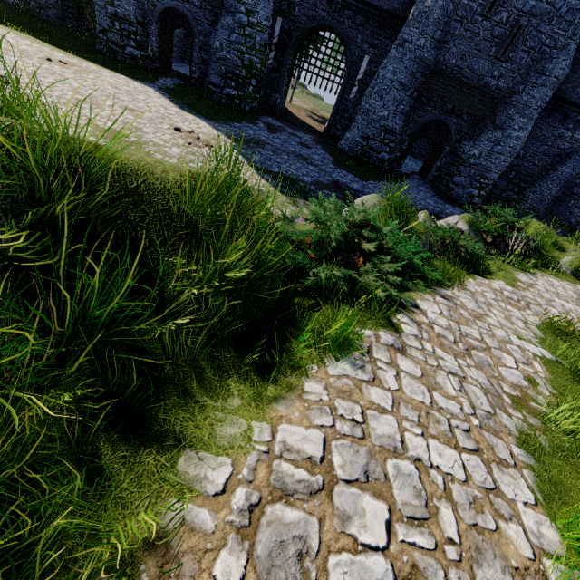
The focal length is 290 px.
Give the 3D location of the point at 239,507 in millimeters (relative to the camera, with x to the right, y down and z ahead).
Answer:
(-296, 1281, 1705)

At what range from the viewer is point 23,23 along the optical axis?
1945 cm

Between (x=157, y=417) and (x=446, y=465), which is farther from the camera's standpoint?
(x=446, y=465)

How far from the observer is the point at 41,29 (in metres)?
19.9

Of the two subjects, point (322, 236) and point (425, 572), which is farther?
point (322, 236)

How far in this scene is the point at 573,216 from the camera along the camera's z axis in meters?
22.2

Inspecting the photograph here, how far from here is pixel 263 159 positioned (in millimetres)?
14625

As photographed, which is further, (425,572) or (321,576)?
(425,572)

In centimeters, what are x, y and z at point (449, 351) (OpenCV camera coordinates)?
(225, 86, 407)

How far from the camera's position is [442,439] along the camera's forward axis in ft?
8.77

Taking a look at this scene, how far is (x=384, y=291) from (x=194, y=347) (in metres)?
2.83

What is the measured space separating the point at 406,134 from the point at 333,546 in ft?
84.0

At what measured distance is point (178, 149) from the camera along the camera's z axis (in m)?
12.2

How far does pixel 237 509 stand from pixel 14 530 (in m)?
1.04

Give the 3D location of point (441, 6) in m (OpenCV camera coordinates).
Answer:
(9.05, -16.89, 17.30)

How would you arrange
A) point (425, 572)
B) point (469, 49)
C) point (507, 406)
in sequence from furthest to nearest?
point (469, 49) → point (507, 406) → point (425, 572)

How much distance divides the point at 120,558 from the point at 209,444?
0.71 metres

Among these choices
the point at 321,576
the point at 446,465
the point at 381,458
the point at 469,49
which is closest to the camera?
the point at 321,576

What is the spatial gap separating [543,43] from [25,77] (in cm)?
2816

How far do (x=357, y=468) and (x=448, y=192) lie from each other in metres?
25.5

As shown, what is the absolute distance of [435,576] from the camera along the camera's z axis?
1785 millimetres

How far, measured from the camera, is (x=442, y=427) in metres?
2.79

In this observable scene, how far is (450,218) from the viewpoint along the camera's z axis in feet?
31.4
